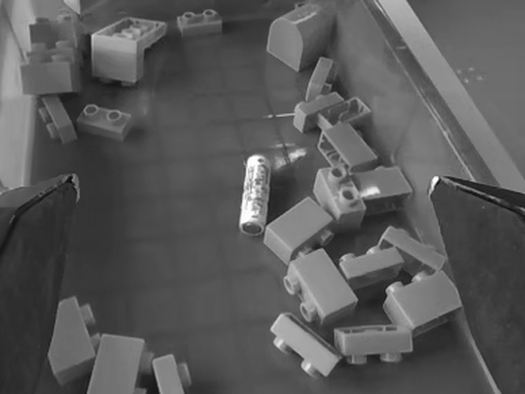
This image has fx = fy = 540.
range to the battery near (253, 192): 11 inches
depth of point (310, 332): 9 inches
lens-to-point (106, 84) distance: 13 inches
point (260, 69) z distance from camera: 14 inches
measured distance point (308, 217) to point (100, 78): 7 inches
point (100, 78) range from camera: 13 inches
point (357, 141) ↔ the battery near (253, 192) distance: 3 inches
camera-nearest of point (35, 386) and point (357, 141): point (35, 386)
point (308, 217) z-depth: 10 inches
